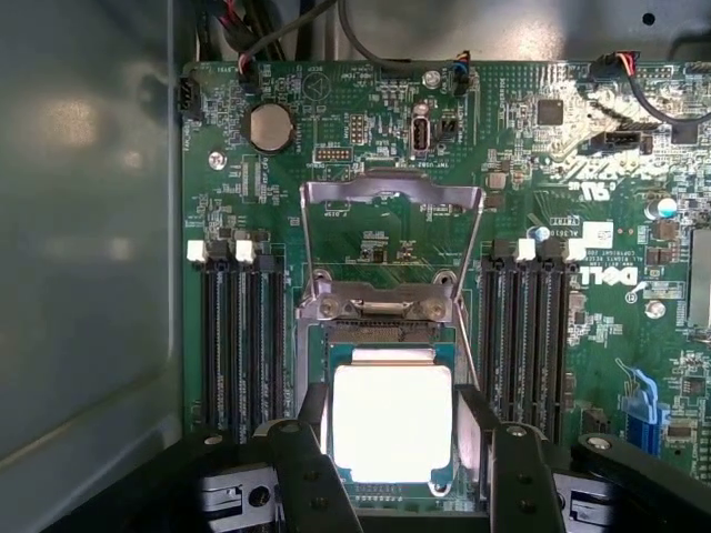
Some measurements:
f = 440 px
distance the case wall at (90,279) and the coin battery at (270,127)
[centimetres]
approx. 9.5 cm
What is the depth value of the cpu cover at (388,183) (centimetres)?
approx. 14.1 cm
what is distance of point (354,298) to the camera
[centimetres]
approx. 19.1 cm
